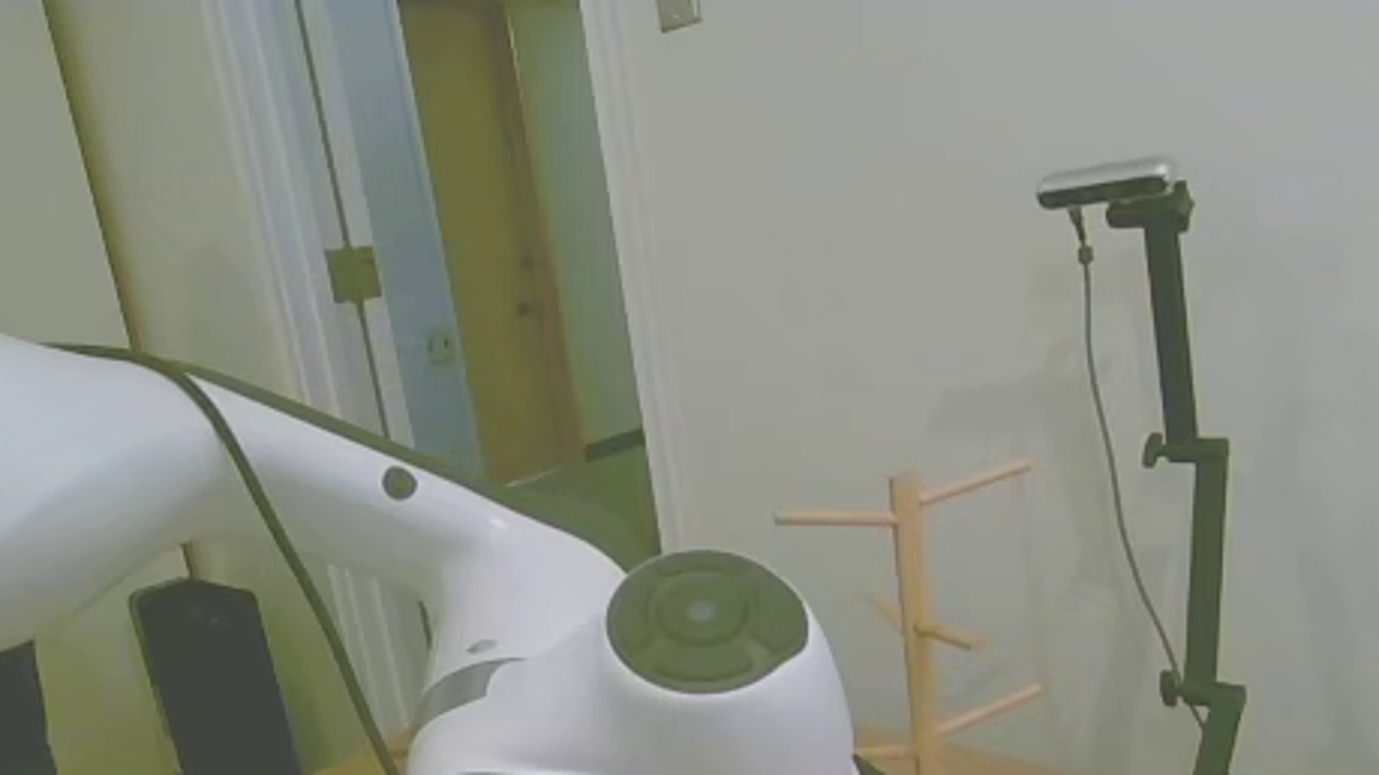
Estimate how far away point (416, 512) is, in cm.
48.6
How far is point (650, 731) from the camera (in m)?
0.41
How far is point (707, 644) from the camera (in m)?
0.40
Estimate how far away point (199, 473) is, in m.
0.41
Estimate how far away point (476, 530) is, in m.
0.50
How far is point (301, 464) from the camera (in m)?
0.46
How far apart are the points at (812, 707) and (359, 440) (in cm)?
21.4
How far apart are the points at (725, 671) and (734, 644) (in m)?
0.01
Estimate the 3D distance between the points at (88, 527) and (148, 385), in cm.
6.4
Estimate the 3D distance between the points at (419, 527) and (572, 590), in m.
0.07
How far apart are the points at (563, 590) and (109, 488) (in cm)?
17.5
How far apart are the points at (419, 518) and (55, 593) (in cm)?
14.6
